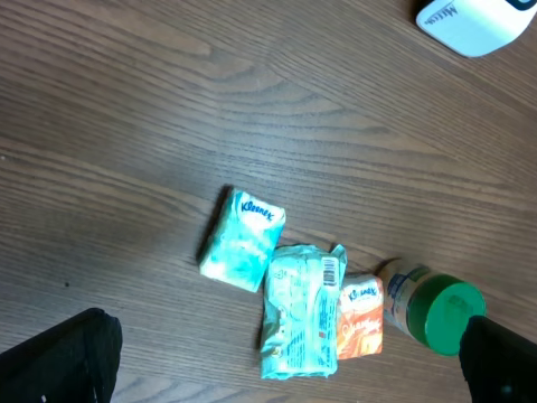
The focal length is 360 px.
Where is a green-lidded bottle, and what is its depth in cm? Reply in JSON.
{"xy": [433, 302], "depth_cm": 30.0}
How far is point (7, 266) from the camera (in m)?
0.268
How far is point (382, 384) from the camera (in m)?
0.397
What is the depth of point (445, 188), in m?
0.395
